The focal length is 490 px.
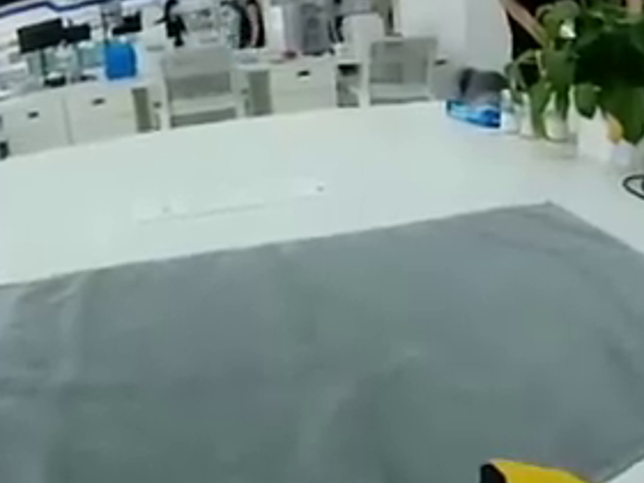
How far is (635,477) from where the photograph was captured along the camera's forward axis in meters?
0.206

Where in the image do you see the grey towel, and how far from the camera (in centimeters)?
(288, 392), 29.0 centimeters

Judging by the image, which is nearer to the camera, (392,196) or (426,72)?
(392,196)

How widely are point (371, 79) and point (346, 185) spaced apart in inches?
94.31

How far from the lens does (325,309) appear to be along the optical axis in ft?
1.231

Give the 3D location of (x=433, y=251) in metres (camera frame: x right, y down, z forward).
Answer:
(0.107, 0.010, 0.461)

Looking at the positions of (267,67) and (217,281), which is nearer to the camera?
(217,281)

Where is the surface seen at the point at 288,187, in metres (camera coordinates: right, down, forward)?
(-0.044, -0.072, 0.652)

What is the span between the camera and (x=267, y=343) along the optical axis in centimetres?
33.5

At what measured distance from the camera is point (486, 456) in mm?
234

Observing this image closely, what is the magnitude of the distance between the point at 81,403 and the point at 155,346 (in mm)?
75

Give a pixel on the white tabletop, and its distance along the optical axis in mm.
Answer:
[219,185], 675 mm

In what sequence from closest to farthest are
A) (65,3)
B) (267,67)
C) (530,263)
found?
1. (530,263)
2. (267,67)
3. (65,3)

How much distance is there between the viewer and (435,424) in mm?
259

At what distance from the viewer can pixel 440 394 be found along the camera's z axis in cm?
28.2

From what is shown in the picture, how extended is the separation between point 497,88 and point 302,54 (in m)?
2.438

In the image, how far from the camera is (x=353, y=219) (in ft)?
1.780

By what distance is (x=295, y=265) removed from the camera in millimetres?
442

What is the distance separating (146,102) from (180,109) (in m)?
0.241
